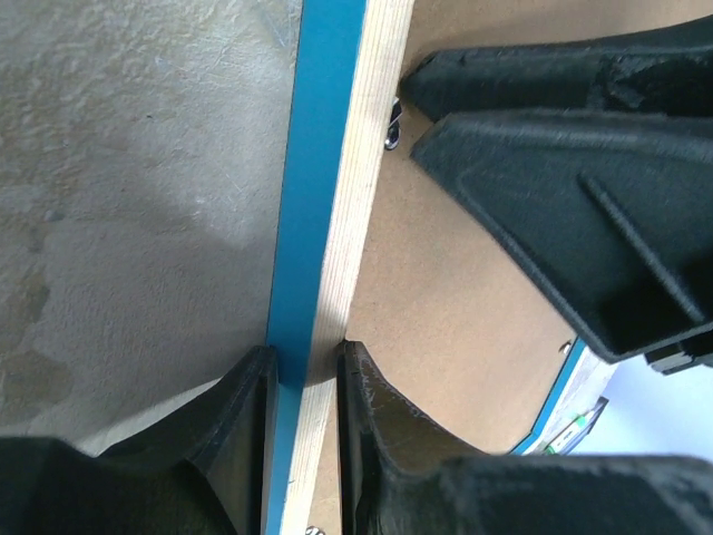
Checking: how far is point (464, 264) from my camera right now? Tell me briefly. Relative to the camera, point (464, 264) sits at a depth of 215 mm.
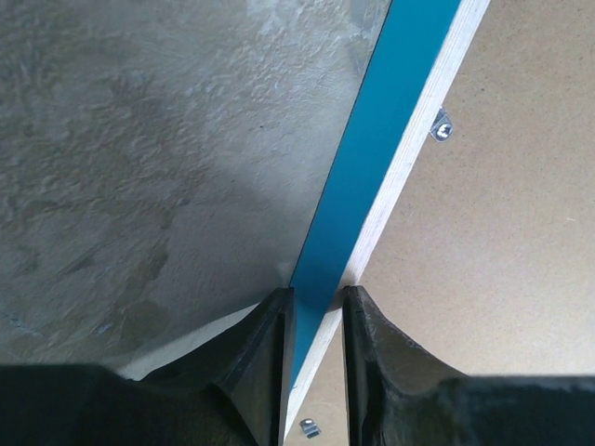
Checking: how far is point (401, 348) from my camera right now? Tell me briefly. Relative to the camera, point (401, 348) sits at a depth of 84 mm.
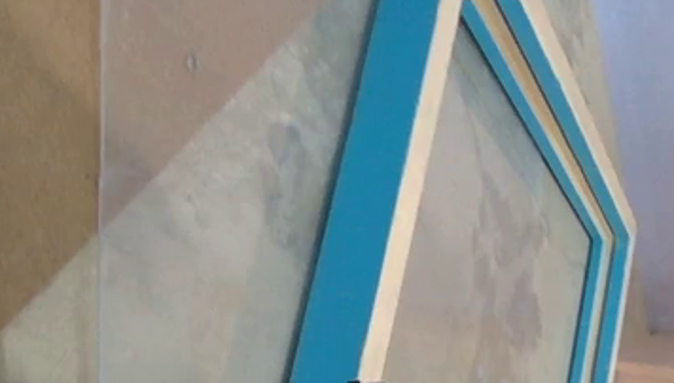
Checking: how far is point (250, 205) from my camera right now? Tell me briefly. Relative to the camera, point (250, 205) sits at a depth of 204 mm.
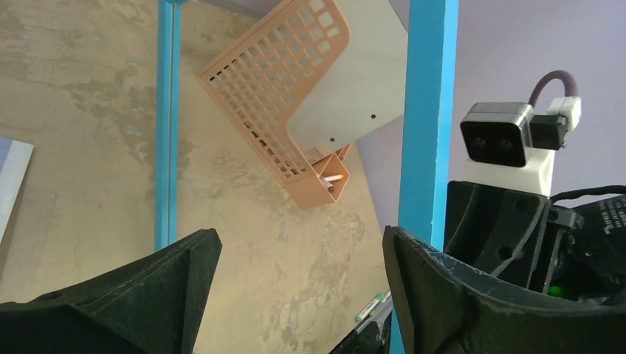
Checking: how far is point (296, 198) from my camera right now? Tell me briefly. Relative to the camera, point (296, 198) sits at a depth of 633 mm.
